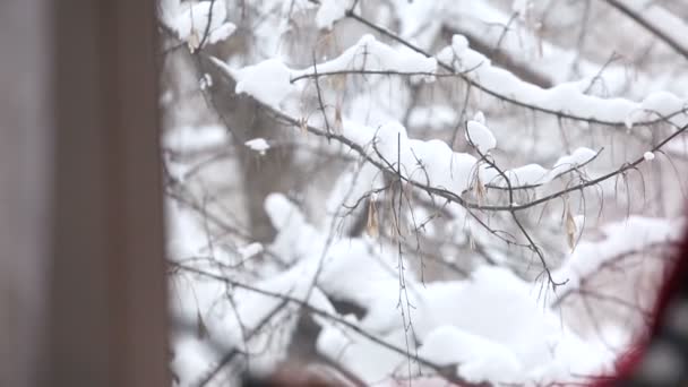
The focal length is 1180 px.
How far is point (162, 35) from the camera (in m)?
1.951
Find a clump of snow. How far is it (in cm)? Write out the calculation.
Pixel: (377, 60)
Edge pixels: (294, 71), (436, 60)
Span in the image = √((436 - 294)² + (71 - 60)²) = 142 px
True span ≈ 22.0 cm
Depth = focal length × true span / span in the image = 1180 × 22.0 / 142 = 182.8 cm
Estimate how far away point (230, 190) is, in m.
1.960
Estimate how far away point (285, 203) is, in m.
1.914
